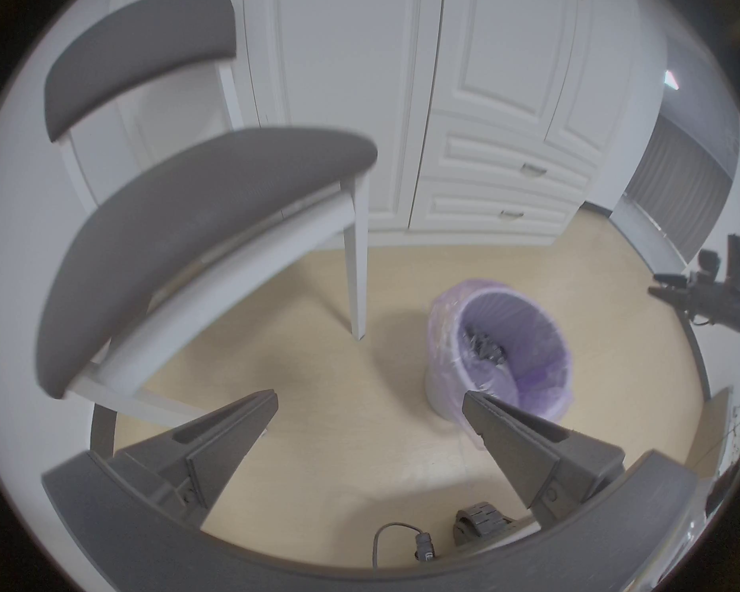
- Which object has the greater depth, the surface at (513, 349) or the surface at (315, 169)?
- Farther: the surface at (513, 349)
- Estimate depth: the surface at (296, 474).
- Roughly 33.3 cm from the viewpoint.
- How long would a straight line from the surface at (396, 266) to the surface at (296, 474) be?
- Somewhere around 63.9 cm.
